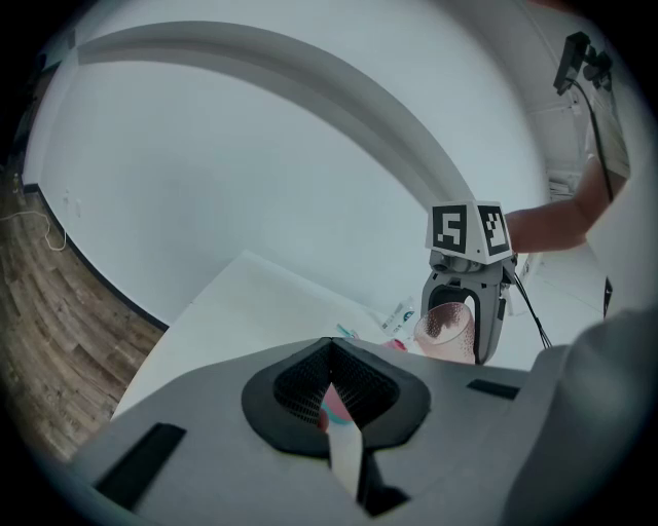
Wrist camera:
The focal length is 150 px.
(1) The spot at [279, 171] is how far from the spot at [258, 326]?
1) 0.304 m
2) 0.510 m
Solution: 2) 0.510 m
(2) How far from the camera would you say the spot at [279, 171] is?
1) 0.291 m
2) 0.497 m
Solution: 2) 0.497 m
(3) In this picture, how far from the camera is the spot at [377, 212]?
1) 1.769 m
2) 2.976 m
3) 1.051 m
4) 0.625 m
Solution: 4) 0.625 m
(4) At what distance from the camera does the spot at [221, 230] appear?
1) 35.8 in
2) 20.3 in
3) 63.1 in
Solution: 2) 20.3 in
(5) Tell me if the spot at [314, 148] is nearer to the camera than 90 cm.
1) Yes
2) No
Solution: 1) Yes
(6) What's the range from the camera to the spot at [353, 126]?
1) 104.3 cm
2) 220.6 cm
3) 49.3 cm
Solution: 3) 49.3 cm
